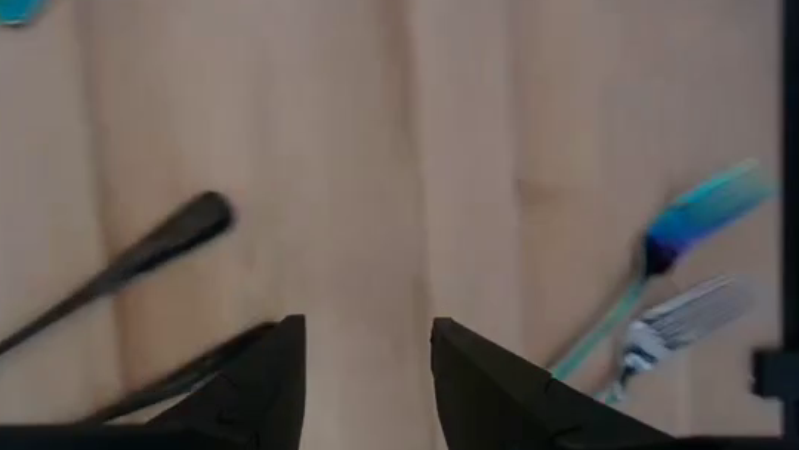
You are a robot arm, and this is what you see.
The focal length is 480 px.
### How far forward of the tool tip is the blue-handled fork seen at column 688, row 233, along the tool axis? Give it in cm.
14.2

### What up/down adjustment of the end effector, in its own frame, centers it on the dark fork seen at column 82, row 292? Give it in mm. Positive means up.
-24

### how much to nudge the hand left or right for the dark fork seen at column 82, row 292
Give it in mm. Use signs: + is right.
-115

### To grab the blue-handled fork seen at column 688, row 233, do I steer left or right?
right

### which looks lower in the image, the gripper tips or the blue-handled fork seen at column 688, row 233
the gripper tips

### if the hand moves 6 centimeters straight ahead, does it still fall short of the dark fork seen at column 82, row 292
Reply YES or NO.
YES

